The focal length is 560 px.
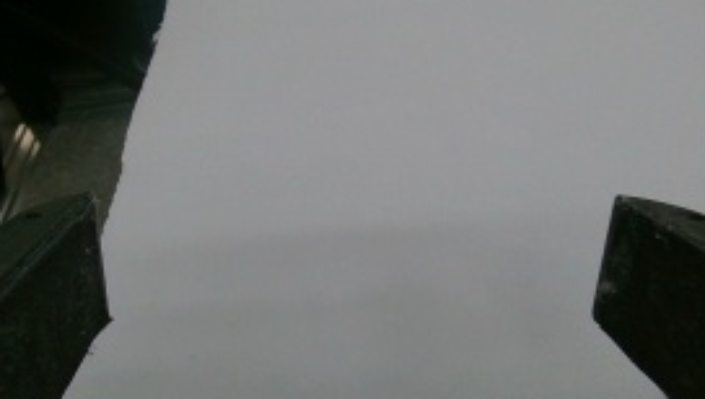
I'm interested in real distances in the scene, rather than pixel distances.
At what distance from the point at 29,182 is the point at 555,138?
1.539 metres

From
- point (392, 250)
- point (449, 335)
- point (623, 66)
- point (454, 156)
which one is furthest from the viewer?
point (623, 66)

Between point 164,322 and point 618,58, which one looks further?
point 618,58

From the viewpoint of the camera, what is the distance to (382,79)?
0.228 metres

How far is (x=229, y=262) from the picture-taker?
169 mm

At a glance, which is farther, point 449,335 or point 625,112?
point 625,112

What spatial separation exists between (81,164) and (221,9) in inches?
53.11

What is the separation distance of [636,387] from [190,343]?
0.366 ft

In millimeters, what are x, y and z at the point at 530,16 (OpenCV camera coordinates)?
(75, -79, 252)

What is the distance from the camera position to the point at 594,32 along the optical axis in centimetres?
24.0

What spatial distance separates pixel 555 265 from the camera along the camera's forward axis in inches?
6.43

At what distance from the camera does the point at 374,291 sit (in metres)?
0.160

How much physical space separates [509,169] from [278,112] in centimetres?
8.8

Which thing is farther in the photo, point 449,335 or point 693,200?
point 693,200

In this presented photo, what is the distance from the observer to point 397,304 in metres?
0.157

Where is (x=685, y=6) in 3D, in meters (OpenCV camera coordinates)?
(0.136, -0.080, 0.248)

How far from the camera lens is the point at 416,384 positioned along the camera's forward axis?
14.1cm

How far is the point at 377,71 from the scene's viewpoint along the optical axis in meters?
0.232

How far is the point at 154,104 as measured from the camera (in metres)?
0.228

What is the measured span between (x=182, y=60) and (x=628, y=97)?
0.592 ft

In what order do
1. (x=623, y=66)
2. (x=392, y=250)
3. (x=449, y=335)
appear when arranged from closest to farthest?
(x=449, y=335)
(x=392, y=250)
(x=623, y=66)

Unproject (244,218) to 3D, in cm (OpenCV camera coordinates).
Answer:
(-3.6, 0.6, 18.1)

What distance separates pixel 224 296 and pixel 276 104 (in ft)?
0.296
